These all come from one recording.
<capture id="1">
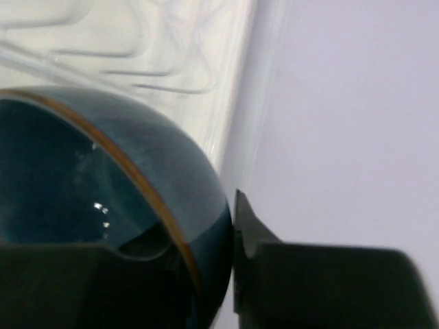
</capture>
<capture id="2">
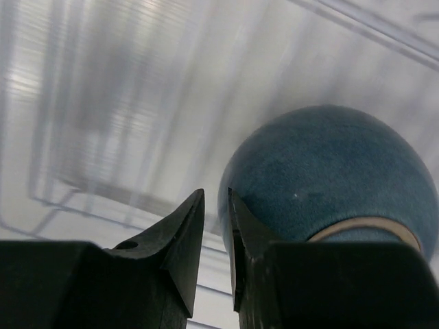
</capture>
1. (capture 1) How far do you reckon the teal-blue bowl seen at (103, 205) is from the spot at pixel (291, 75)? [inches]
12 inches
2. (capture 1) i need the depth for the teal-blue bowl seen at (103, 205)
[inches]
6 inches
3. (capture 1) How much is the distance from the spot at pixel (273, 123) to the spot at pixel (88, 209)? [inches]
11 inches
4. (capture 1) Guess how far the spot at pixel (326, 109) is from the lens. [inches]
14 inches
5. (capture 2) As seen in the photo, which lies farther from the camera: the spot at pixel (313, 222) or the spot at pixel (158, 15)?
the spot at pixel (158, 15)
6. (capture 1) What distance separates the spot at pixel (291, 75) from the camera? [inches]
15 inches
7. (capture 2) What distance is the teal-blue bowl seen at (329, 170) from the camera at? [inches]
5 inches
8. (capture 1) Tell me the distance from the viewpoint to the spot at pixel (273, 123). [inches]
15 inches
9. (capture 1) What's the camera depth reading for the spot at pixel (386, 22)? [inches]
12 inches
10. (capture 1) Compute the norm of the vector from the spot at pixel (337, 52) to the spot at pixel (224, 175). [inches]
9 inches
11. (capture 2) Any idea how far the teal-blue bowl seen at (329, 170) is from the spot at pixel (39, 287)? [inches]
5 inches
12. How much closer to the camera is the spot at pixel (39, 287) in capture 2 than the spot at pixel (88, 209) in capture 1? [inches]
5 inches
